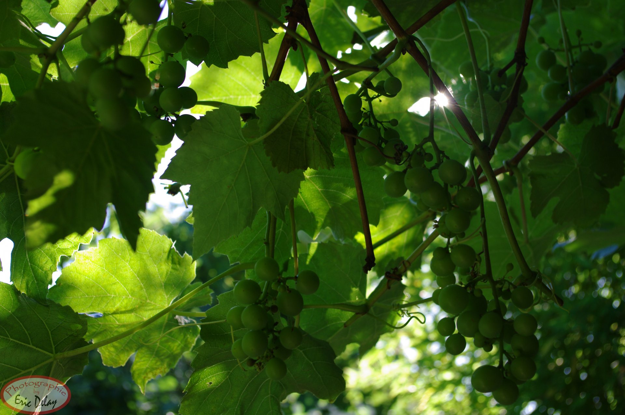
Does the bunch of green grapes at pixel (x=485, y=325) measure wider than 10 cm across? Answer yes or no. no
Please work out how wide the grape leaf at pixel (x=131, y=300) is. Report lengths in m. approximately 0.119 m
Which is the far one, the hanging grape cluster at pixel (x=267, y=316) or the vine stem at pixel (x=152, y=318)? the vine stem
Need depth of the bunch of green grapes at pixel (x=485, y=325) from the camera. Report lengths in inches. approximately 15.8 in
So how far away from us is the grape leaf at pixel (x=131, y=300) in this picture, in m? approximately 0.520 m
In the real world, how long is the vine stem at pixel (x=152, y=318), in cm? approximately 17.0 cm
